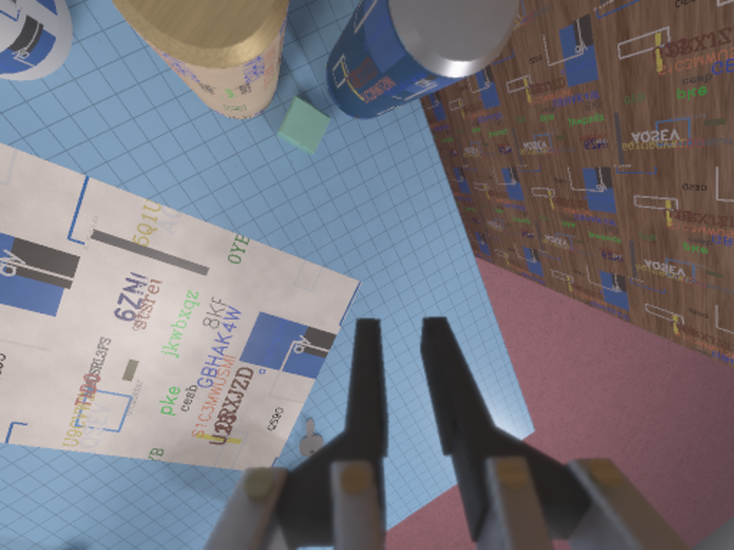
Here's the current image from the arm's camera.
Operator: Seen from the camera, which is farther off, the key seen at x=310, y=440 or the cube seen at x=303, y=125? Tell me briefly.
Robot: The key is the farther one.
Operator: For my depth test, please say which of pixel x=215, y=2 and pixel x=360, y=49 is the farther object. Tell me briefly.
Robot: Pixel x=360, y=49 lies farther out.
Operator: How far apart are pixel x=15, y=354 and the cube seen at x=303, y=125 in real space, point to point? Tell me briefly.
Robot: Approximately 25.3cm.
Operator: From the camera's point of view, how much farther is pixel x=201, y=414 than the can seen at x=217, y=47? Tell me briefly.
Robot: Depth difference is 18.0cm.
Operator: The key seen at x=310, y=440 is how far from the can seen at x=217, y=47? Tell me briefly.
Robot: Around 31.4cm.
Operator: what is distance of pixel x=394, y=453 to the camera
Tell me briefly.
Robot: About 35.8cm from the camera.
